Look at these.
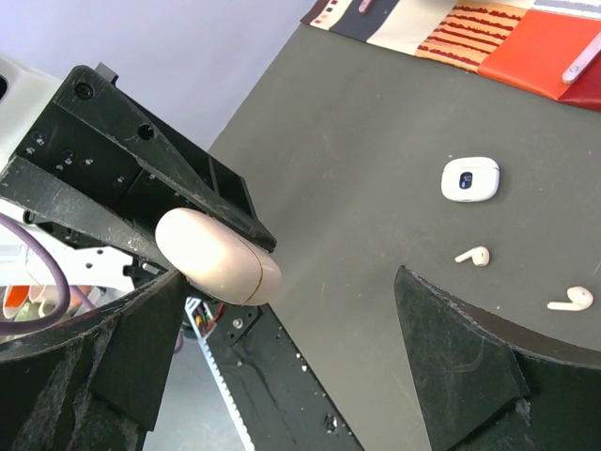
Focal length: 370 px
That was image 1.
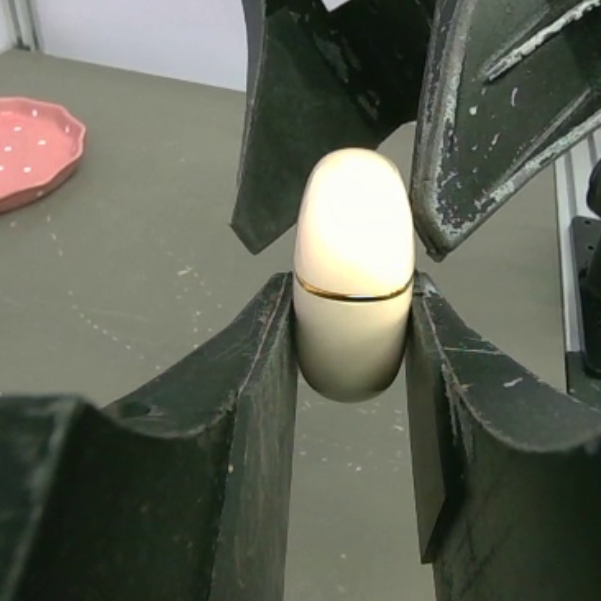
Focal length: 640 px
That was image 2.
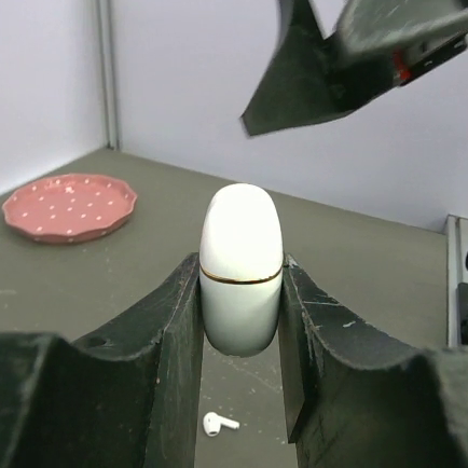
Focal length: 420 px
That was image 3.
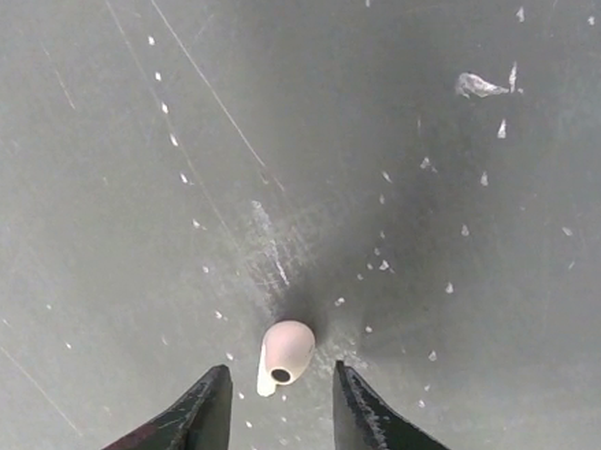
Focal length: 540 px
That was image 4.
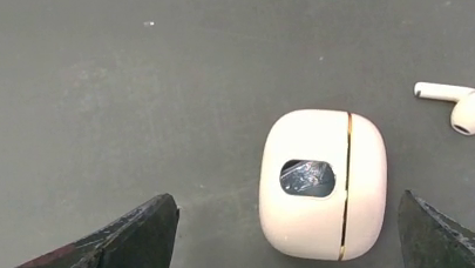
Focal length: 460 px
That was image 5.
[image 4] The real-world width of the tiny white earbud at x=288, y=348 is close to 1.4 cm.
